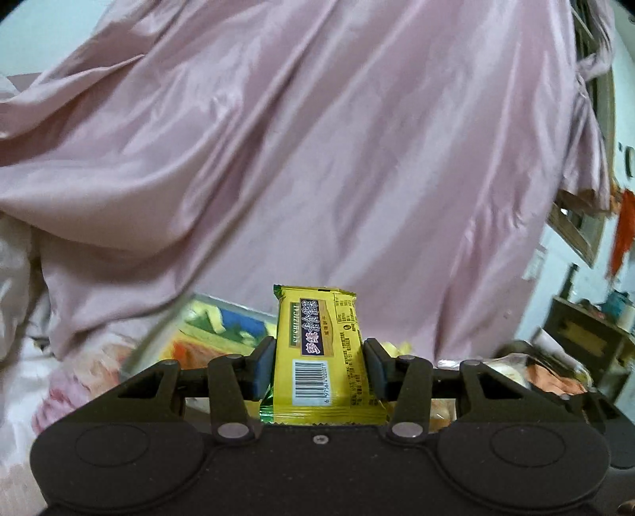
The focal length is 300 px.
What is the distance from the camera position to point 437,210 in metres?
0.536

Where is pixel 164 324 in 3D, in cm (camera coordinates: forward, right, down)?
(30.2, -17.8, 5.8)

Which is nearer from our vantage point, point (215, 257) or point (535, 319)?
point (215, 257)

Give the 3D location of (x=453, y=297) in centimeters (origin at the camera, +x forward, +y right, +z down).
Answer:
(68.5, 32.9, 5.9)

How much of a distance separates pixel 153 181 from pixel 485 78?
63.6cm

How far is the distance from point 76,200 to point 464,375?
0.926 ft

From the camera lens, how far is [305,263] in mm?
507

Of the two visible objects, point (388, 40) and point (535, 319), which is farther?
point (535, 319)

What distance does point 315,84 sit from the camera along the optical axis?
1.147 feet

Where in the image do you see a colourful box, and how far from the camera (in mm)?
[222,334], 399 mm

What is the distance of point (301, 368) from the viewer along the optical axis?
127 mm

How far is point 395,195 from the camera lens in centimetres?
49.7

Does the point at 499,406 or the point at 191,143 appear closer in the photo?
the point at 499,406

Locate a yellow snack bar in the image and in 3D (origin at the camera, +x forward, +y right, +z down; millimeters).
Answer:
(318, 349), at (137, -1, 36)

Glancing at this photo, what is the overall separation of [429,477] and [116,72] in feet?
1.468

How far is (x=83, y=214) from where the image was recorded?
19.0cm

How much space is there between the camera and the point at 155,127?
30.0cm

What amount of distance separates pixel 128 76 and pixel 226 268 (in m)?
0.338

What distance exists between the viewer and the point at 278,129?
1.164 feet
